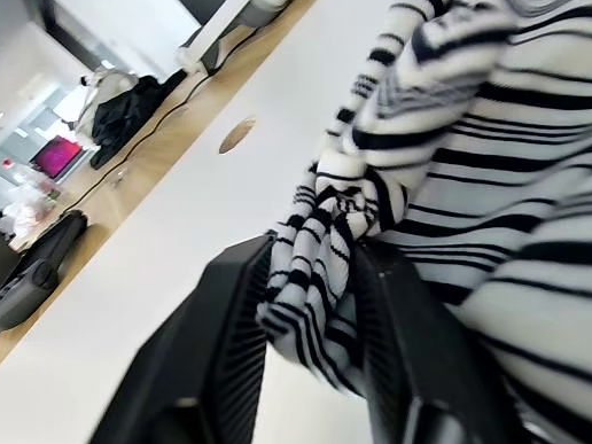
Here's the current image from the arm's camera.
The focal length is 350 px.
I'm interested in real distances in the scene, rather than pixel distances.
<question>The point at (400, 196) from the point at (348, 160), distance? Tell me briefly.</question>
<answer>The distance is about 0.7 inches.</answer>
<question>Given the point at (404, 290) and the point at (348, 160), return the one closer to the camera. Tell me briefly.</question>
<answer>The point at (404, 290) is closer.</answer>
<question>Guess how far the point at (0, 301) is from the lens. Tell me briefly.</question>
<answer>It's 16.4 inches away.</answer>
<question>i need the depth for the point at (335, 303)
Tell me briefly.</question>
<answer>About 3.2 inches from the camera.</answer>
